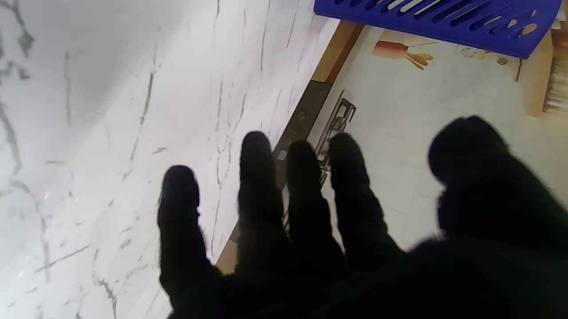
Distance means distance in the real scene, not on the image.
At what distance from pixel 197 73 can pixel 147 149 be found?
0.279 feet

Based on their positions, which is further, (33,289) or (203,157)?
(203,157)

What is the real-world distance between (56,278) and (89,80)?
133 mm

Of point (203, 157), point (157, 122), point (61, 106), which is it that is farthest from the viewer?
point (203, 157)

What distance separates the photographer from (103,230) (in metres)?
0.185

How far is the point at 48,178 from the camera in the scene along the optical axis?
0.435ft

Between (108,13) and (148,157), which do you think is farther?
(148,157)

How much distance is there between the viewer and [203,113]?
26.4 centimetres

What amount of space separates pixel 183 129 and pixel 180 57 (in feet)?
0.225

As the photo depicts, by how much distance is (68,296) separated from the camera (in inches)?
6.84

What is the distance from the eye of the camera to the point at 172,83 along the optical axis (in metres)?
0.202

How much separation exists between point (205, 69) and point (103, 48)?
0.362 feet

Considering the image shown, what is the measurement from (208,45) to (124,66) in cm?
9.7

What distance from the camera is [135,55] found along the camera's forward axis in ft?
0.519

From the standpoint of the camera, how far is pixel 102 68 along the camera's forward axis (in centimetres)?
14.0

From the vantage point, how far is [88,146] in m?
0.150

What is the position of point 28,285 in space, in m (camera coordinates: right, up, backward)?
(-0.149, -0.075, -0.141)

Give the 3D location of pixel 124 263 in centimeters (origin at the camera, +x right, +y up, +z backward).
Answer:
(-14.3, -9.6, -22.4)

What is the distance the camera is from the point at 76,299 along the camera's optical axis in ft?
0.596

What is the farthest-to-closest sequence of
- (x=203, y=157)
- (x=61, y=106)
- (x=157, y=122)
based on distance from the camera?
1. (x=203, y=157)
2. (x=157, y=122)
3. (x=61, y=106)

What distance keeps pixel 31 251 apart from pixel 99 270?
6.9 cm

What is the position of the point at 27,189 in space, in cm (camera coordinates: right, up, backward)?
(-13.0, -1.5, -12.4)

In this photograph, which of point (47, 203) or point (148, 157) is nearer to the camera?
point (47, 203)
